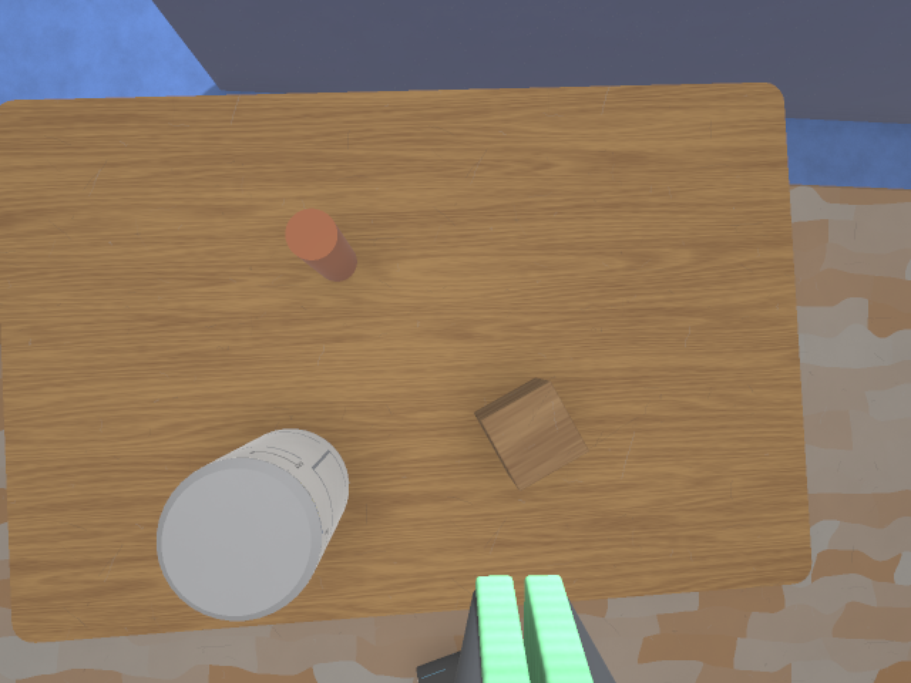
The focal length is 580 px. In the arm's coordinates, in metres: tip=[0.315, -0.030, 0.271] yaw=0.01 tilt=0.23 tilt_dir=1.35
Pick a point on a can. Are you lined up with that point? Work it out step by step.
Can: pixel (252, 525)
Spot straight below the gripper: (445, 416)
Gap right in the picture ~ -0.091 m
Gap up in the picture ~ -0.036 m
Picture right, in the arm's axes = (cos(yaw), sin(yaw)) = (cos(0.01), sin(0.01)) = (1.000, 0.010)
Picture up, in the arm's axes = (-sin(yaw), cos(yaw)) = (-0.010, 1.000)
Move = gap right * picture right + gap up * picture up = -0.091 * (1.000, 0.010) + (-0.036) * (-0.010, 1.000) = (-0.091, -0.037) m
New position = tip + move = (0.315, -0.030) + (-0.091, -0.037) = (0.224, -0.067) m
Distance to move = sqrt((-0.091)**2 + (-0.037)**2) = 0.098 m
Lined up (within 0.02 m)? 0.098 >= 0.02, so no
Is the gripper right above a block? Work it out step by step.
Block: pixel (531, 431)
Spot straight below the gripper: (445, 416)
Gap right in the picture ~ 0.048 m
Gap up in the picture ~ -0.004 m
Picture right, in the arm's axes = (cos(yaw), sin(yaw)) = (cos(0.01), sin(0.01)) = (1.000, 0.010)
Picture up, in the arm's axes = (-sin(yaw), cos(yaw)) = (-0.010, 1.000)
Move = gap right * picture right + gap up * picture up = 0.048 * (1.000, 0.010) + (-0.004) * (-0.010, 1.000) = (0.048, -0.004) m
New position = tip + move = (0.315, -0.030) + (0.048, -0.004) = (0.363, -0.034) m
Distance to move = sqrt(0.048**2 + (-0.004)**2) = 0.048 m
Lined up (within 0.02 m)? 0.048 >= 0.02, so no
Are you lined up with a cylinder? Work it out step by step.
Cylinder: pixel (320, 245)
Spot straight below the gripper: (445, 416)
Gap right in the picture ~ -0.064 m
Gap up in the picture ~ 0.096 m
Picture right, in the arm's axes = (cos(yaw), sin(yaw)) = (cos(0.01), sin(0.01)) = (1.000, 0.010)
Picture up, in the arm's axes = (-sin(yaw), cos(yaw)) = (-0.010, 1.000)
Move = gap right * picture right + gap up * picture up = -0.064 * (1.000, 0.010) + 0.096 * (-0.010, 1.000) = (-0.065, 0.095) m
New position = tip + move = (0.315, -0.030) + (-0.065, 0.095) = (0.250, 0.065) m
Distance to move = sqrt((-0.065)**2 + 0.095**2) = 0.115 m
Lined up (within 0.02 m)? 0.115 >= 0.02, so no
